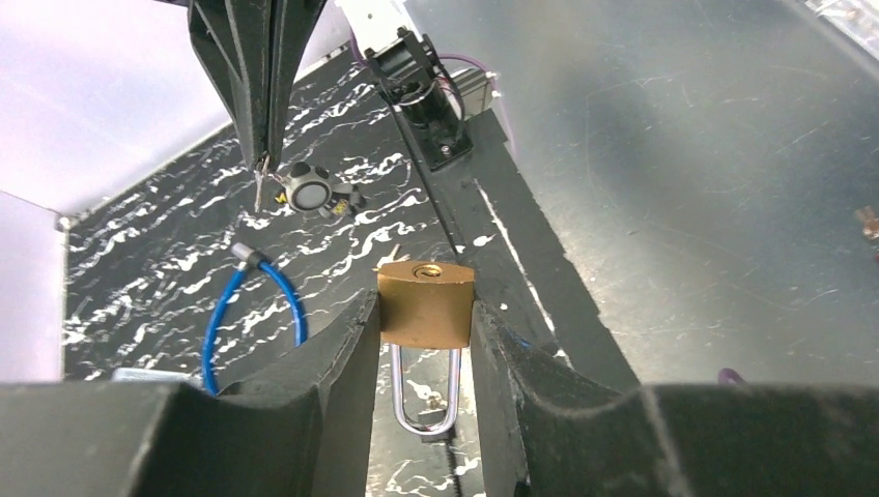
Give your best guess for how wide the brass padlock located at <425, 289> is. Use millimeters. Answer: 28
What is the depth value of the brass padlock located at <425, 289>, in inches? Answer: 5.2
